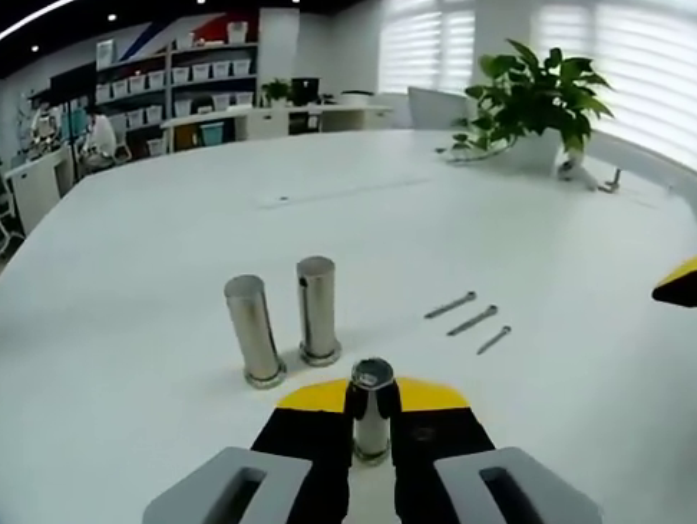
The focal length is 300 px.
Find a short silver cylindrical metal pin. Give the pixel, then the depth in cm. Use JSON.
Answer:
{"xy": [372, 412], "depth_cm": 10.5}

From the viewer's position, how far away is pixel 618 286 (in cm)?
23.7

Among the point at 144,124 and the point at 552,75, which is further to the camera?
the point at 144,124

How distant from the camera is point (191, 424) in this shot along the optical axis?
13.3 cm

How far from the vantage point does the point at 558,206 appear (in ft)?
1.466

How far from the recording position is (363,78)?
3941 mm

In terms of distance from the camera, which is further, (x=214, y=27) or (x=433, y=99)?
(x=214, y=27)

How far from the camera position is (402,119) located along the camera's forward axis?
120.00 inches

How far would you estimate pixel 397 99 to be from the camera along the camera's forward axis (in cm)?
310.1

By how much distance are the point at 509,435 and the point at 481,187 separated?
1.531 ft

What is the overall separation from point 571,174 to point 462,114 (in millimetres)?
753

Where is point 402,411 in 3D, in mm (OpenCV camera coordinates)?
(16, 45, 83)

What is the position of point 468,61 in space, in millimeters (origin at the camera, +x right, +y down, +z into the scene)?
(1176, -1995, 2374)

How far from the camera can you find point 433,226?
35.3 cm

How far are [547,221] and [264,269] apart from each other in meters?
0.391

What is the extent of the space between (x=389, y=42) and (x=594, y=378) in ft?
14.333

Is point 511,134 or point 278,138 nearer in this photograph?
point 511,134

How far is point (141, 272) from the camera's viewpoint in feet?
0.833
